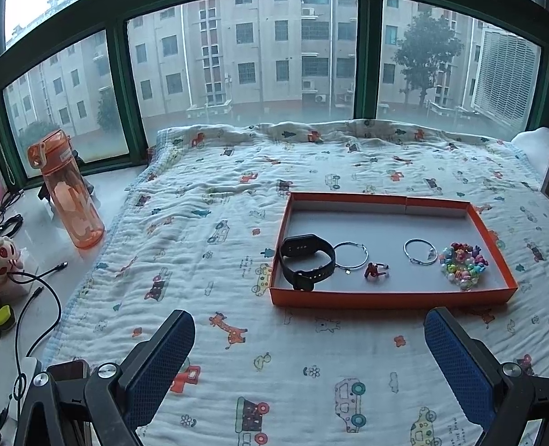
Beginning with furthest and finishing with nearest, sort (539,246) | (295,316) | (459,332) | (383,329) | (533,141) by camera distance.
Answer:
(533,141) → (539,246) → (295,316) → (383,329) → (459,332)

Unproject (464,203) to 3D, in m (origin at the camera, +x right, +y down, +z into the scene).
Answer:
(0.314, -0.035, 0.387)

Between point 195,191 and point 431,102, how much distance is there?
2.096 ft

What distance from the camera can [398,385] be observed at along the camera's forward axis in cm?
21.2

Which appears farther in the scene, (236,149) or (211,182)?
(236,149)

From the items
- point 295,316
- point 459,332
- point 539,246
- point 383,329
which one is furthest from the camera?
point 539,246

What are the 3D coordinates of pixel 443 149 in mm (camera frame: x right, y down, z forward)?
(426, -194, 601)

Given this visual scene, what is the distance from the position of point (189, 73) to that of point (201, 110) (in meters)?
0.108

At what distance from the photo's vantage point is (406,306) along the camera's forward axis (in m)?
0.277

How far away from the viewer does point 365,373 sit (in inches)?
9.04

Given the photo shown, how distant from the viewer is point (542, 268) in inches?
11.02

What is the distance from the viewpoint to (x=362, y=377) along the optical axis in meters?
0.226

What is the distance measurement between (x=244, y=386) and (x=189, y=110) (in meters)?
0.656

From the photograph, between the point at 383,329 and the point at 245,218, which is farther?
the point at 245,218

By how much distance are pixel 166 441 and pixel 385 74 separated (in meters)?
0.796

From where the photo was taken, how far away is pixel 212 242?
0.404 metres

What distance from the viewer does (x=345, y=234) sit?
392 mm

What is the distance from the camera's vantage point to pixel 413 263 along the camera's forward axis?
13.12 inches

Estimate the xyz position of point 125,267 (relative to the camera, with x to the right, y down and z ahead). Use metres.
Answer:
(-0.229, 0.066, 0.378)

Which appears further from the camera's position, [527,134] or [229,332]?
[527,134]

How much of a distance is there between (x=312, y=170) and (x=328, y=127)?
0.572ft

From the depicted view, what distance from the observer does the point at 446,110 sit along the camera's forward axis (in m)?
0.630

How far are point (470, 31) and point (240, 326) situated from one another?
85.3cm
